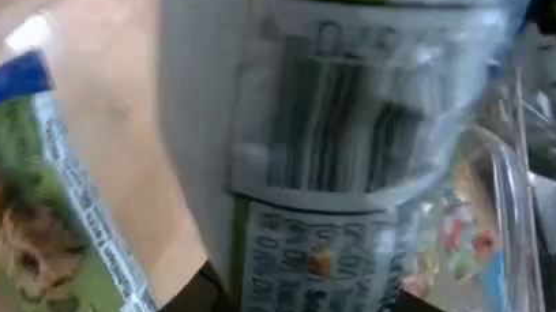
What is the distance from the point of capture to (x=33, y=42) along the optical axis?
0.141 m

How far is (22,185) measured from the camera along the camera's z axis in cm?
11.7

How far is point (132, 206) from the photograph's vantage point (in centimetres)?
16.5

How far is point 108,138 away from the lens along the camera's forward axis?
0.160m

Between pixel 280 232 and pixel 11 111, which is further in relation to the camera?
pixel 11 111

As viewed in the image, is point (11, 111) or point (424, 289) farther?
point (424, 289)

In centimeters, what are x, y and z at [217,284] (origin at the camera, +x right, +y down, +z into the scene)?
(-1.0, 2.0, 7.0)

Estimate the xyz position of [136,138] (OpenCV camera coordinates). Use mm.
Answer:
(-56, -7, 169)

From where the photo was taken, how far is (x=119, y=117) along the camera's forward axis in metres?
0.164

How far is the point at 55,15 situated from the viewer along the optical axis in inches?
5.84

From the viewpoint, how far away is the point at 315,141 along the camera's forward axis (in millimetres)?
55

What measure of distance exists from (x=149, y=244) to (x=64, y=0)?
97 millimetres

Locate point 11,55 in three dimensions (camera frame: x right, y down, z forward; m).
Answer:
(-0.088, -0.033, 0.135)

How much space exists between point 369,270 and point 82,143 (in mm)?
124

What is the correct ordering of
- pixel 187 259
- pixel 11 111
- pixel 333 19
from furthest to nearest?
pixel 187 259, pixel 11 111, pixel 333 19

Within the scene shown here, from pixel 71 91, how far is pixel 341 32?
0.422 ft

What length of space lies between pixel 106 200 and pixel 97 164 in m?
0.014

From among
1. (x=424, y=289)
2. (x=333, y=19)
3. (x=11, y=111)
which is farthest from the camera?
(x=424, y=289)

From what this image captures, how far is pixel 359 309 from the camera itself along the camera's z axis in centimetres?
6.4

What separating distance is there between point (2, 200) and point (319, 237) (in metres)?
0.102

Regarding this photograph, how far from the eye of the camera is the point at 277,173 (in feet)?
0.187

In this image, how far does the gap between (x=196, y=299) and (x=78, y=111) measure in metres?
0.112
